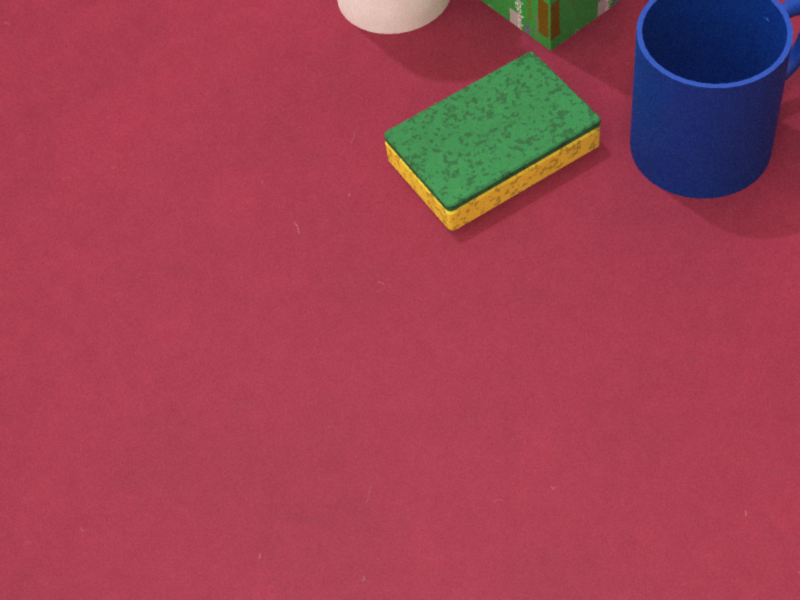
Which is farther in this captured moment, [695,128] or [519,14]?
[519,14]

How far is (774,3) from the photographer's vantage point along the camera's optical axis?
2.480 ft

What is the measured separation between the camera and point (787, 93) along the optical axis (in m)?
0.840

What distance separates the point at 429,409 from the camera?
0.743 m

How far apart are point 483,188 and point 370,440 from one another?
161 mm

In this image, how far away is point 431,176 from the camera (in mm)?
799

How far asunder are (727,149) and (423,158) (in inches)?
6.71

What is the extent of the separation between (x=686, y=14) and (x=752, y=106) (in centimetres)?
7.9

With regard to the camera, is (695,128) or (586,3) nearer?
(695,128)

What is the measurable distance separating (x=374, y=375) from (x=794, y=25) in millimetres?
353

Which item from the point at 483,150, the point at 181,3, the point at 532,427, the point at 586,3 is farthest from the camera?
the point at 181,3

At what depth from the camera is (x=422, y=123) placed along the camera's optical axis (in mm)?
822

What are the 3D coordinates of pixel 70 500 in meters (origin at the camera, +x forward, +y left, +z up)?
(0.733, 0.172, -0.105)

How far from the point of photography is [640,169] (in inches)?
32.15

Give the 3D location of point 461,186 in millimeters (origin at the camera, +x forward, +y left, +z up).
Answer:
(793, -35, 64)

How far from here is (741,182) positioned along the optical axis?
0.797 metres

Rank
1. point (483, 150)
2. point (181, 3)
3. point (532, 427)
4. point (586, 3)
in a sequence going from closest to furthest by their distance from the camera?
point (532, 427)
point (483, 150)
point (586, 3)
point (181, 3)

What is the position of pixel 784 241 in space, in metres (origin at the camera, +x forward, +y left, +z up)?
(0.780, -0.214, 0.033)

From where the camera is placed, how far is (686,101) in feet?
2.429

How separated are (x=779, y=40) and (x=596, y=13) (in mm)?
153

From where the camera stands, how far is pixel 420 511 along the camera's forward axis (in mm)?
710

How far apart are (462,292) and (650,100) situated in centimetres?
14.7
